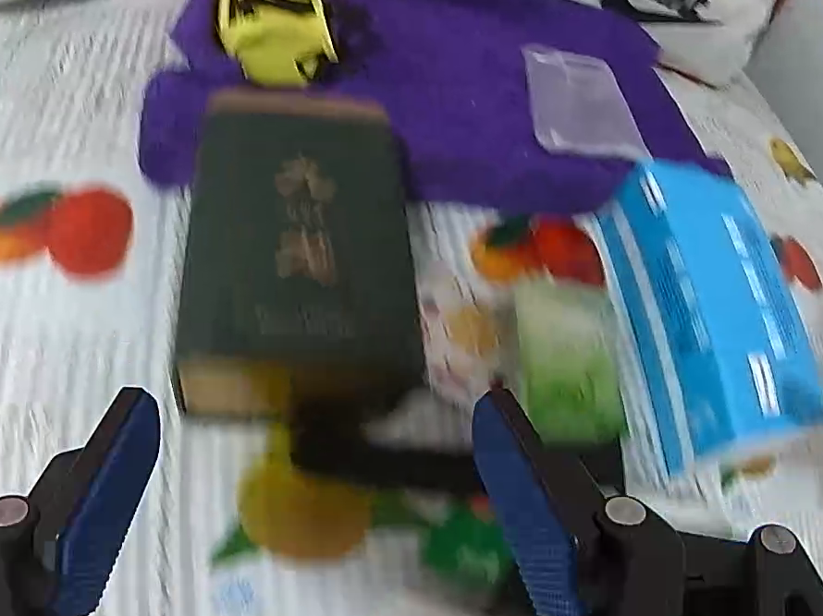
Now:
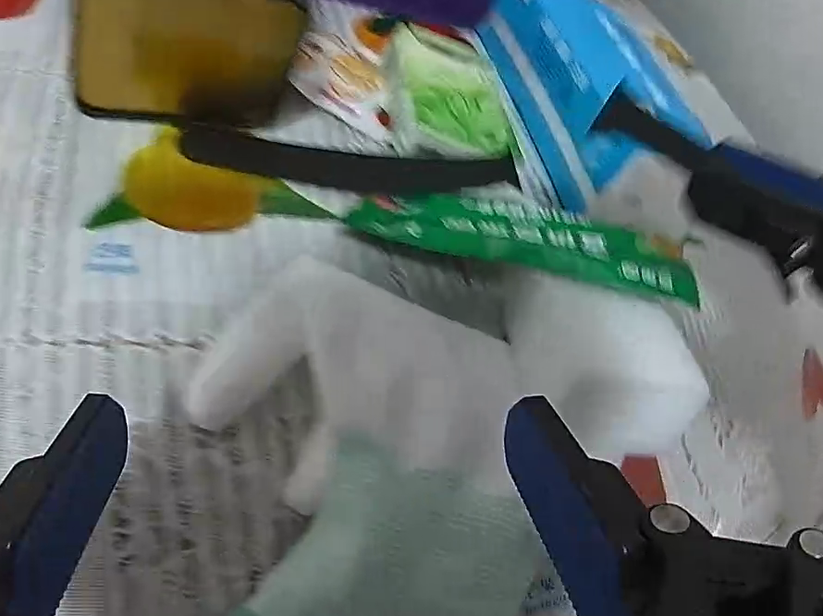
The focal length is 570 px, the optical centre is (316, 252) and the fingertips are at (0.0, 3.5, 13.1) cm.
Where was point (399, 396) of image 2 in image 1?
out of view
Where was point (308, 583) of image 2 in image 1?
out of view
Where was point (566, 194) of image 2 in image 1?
[669, 448]
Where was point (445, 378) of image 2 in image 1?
out of view
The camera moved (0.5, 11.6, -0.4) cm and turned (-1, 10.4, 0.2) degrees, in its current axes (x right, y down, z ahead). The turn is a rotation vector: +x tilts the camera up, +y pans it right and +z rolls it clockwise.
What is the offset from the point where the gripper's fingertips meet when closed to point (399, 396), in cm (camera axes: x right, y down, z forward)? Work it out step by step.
In image 1: out of view, so can't triangulate
Estimated depth ≈ 14.7 cm
Right of the camera = (x − centre x) × depth ÷ focal length = (399 − 316) × 14.7 ÷ 570 = 2.1 cm
Down from the camera = (y − centre y) × depth ÷ focal length = (396 − 252) × 14.7 ÷ 570 = 3.7 cm
Offset = (right, down, depth) − fingertips = (2.1, 3.7, 14.7) − (0.0, 3.5, 13.1) = (2.1, 0.2, 1.6) cm
Between the fingers? maybe
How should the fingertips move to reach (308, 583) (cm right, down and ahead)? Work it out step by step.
In image 1: out of view, so can't triangulate
Estimated depth ≈ 11.5 cm
Right of the camera ≈ -0.2 cm
Down from the camera ≈ 7.6 cm
Offset = (right, down, depth) − fingertips = (-0.2, 7.6, 11.5) − (0.0, 3.5, 13.1) = (-0.2, 4.1, -1.6) cm
Between the fingers? no
